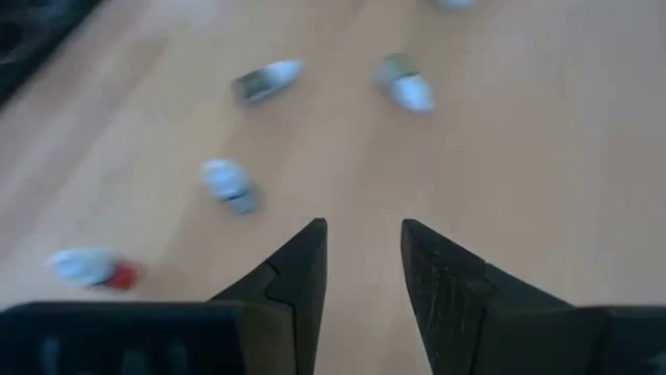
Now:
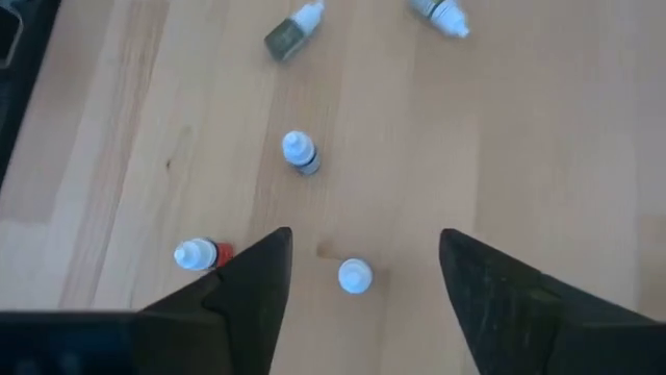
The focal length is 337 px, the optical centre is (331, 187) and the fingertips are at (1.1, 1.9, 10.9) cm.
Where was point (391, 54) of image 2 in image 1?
[352, 115]
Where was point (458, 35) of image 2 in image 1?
[418, 108]
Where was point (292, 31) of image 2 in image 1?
[264, 79]
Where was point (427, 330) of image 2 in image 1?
out of view
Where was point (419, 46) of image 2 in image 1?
[380, 112]
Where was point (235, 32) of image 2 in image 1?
[216, 74]
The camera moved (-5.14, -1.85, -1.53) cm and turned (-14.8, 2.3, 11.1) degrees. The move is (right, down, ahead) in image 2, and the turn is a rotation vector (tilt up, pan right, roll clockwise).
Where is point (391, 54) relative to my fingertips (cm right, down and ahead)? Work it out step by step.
Match in image 1: (352, 115)
Lens distortion: small
Corrected for the turn = (352, 115) rotated by (14.8, -2.3, -11.1) degrees = (315, 15)
Parallax in x = 315 - 391 = -76 px
Pixels from centre = 315 - 331 = -16 px
Depth = (focal length × move right - pixels from centre × move ahead) / parallax = (337 × (-5.14) - (-16) × (-1.53)) / (-76) = (-1732.18 - 24.48) / (-76) = -1756.66 / (-76) = 23.1 cm
Right of the camera = (x - centre x) × depth / focal length = (391 - 331) × 23.1 / 337 = 4.1 cm
Down from the camera = (y - centre y) × depth / focal length = (54 - 187) × 23.1 / 337 = -9.1 cm
From the fingertips = (right, down, depth) - fingertips = (4.1, -9.1, 23.1) - (1.1, 1.9, 10.9) = (3.0, -11.0, 12.2) cm
If I closed now, would that point be between the fingertips? no
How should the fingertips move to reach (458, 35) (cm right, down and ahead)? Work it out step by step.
Match in image 1: (418, 108)
Lens distortion: small
Corrected for the turn = (418, 108) rotated by (14.8, -2.3, -11.1) degrees = (385, -7)
Parallax in x = 385 - 458 = -73 px
Pixels from centre = 385 - 331 = 54 px
Depth = (focal length × move right - pixels from centre × move ahead) / parallax = (337 × (-5.14) - 54 × (-1.53)) / (-73) = (-1732.18 - (-82.62)) / (-73) = -1649.56 / (-73) = 22.6 cm
Right of the camera = (x - centre x) × depth / focal length = (458 - 331) × 22.6 / 337 = 8.5 cm
Down from the camera = (y - centre y) × depth / focal length = (35 - 187) × 22.6 / 337 = -10.2 cm
From the fingertips = (right, down, depth) - fingertips = (8.5, -10.2, 22.6) - (1.1, 1.9, 10.9) = (7.4, -12.1, 11.7) cm
If I closed now, would that point be between the fingertips? no
